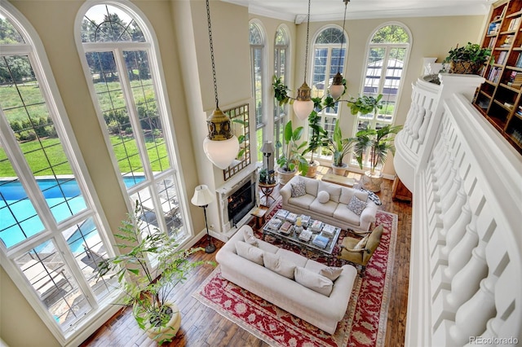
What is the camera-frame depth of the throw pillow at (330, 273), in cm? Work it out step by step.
Edge pixels: (318, 272), (341, 272)
Physical size across the line of sight: about 36.7 cm
Size in the image = 341 - 318 = 23 px
Focal length: about 240 px
Depth = focal length * physical size / size in the image = 240 * 36.7 / 23 = 383.0 cm
